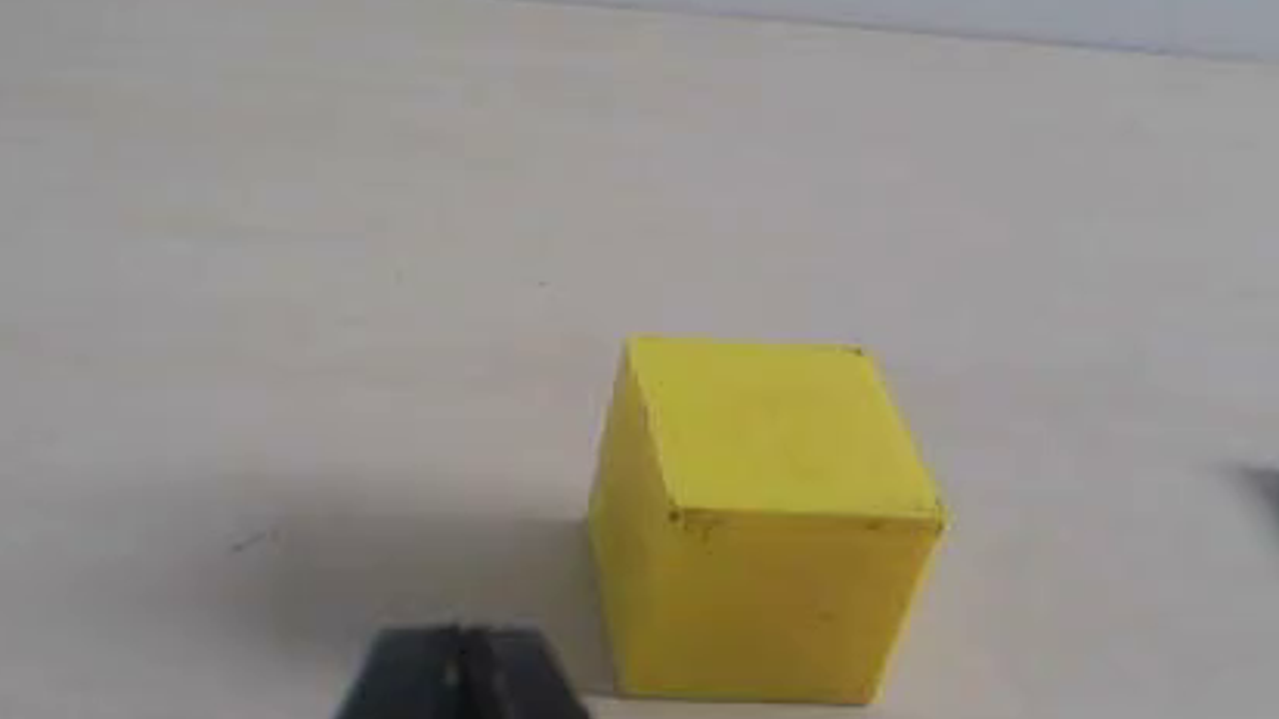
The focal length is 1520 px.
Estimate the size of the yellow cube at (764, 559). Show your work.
Real size: about 8.3 cm
Endpoints: (757, 701), (775, 345)
Size in pixels = sqrt((775 - 757)^2 + (701 - 345)^2) = 356 px
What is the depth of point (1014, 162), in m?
0.592
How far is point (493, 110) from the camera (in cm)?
58.4
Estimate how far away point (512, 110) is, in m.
0.586
